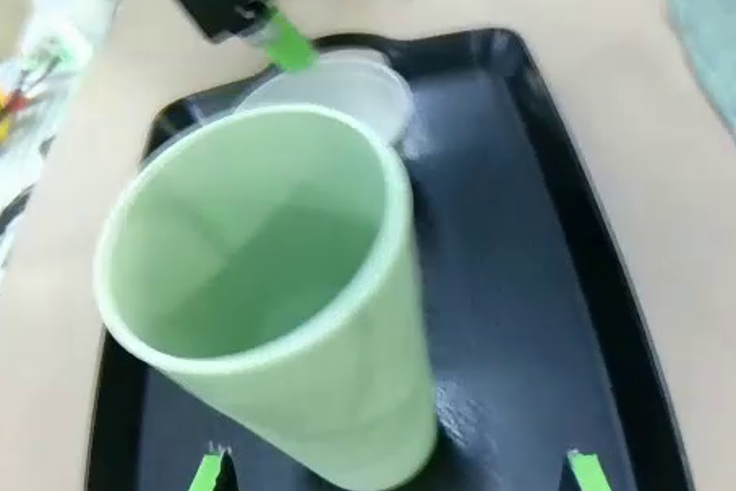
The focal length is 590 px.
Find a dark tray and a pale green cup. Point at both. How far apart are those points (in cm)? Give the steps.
Dark tray: pixel (543, 365), depth ≈ 28.5 cm
Pale green cup: pixel (256, 271), depth ≈ 21.2 cm
Difference across the image ≈ 13.2 cm
Depth difference = 28.5 - 21.2 = 7.3 cm
Total distance = sqrt(difference across the image^2 + depth difference^2) = sqrt(13.2^2 + 7.3^2) = 15.1 cm
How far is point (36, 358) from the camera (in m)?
0.354
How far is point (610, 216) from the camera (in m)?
0.329
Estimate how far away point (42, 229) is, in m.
0.425
